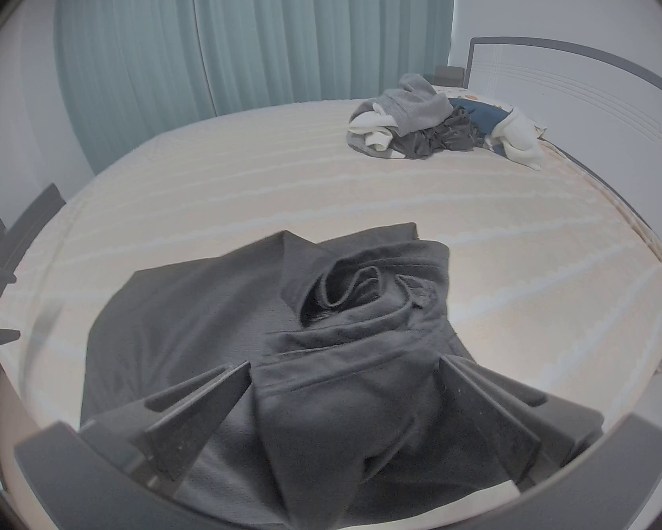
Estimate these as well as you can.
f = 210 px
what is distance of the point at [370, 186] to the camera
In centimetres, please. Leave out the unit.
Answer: 26.8
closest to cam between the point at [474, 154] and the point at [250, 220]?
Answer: point at [250, 220]
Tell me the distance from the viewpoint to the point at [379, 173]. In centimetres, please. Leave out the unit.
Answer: 29.6
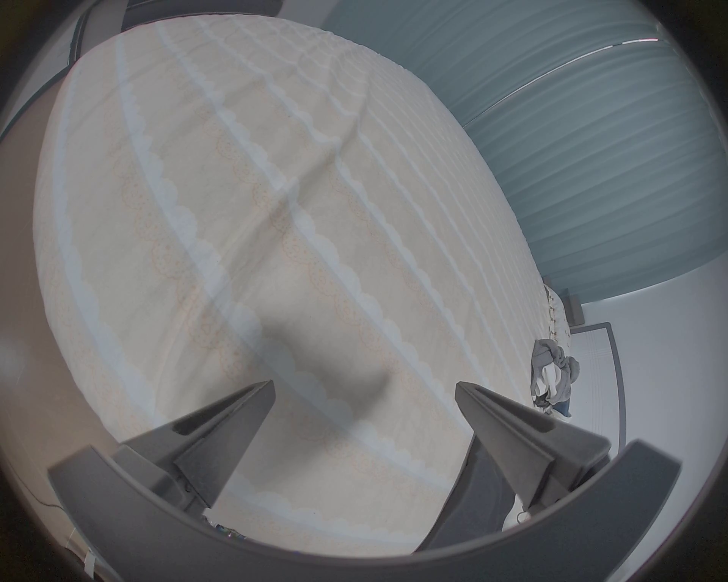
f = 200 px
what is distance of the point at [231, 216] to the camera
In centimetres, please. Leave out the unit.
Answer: 11.1
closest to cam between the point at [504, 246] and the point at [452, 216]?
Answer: point at [452, 216]
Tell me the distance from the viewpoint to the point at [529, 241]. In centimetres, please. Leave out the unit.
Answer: 121.7
